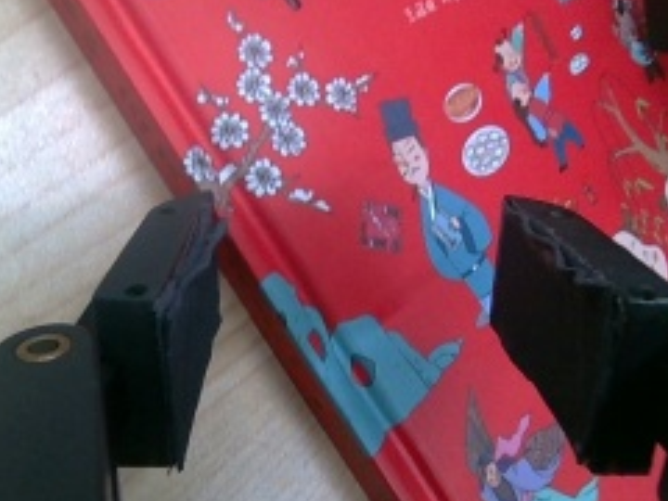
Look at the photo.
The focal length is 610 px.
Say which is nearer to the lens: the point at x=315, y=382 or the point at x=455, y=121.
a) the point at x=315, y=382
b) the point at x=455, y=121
a
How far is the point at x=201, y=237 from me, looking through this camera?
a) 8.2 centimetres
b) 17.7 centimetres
a
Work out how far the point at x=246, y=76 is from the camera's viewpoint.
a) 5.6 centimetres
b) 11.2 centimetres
b
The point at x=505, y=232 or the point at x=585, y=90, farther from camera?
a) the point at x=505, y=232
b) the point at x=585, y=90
b
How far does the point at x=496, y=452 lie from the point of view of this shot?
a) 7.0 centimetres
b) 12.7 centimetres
b
